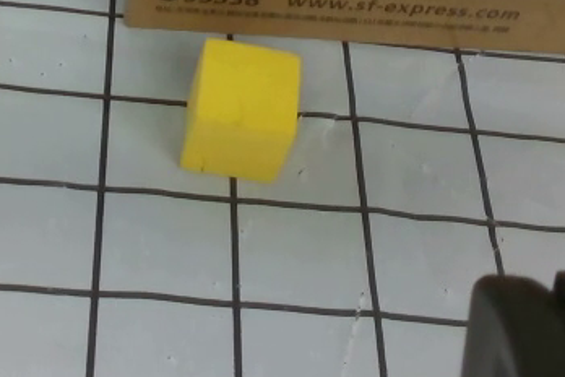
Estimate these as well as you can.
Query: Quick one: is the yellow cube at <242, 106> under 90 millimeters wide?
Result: Yes
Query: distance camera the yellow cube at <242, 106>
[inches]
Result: About 13.4 inches
